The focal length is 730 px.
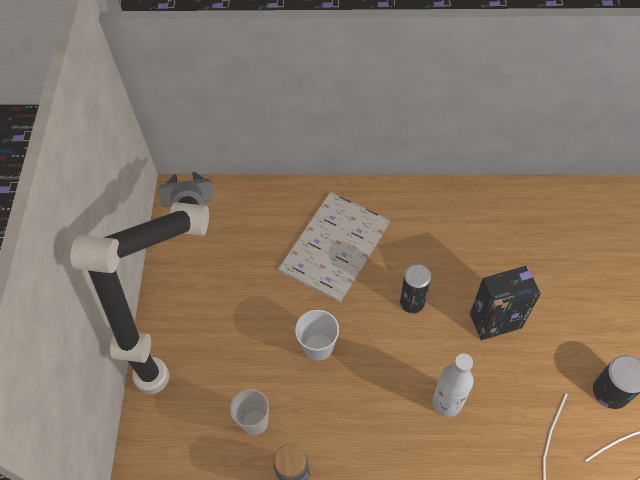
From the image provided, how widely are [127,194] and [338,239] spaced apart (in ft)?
1.530

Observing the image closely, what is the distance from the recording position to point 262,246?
1.652m

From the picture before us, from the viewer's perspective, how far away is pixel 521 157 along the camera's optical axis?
5.480 feet

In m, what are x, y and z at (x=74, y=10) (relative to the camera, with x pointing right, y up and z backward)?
(-0.407, 0.381, -1.220)

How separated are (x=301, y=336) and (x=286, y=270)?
0.178 metres

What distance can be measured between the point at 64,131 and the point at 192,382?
58.7 centimetres

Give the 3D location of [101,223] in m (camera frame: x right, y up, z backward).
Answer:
(-0.402, 0.030, -1.351)

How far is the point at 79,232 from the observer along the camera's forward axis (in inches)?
48.79

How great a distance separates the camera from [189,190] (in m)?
1.369

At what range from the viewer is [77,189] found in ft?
4.033

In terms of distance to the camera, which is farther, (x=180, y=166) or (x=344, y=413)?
(x=180, y=166)

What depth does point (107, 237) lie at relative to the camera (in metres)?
1.153

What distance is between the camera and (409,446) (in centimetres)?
142.4

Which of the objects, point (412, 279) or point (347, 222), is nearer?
point (412, 279)

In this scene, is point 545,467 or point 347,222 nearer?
point 545,467

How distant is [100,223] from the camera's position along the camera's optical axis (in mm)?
1346

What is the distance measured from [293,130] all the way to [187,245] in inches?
13.89
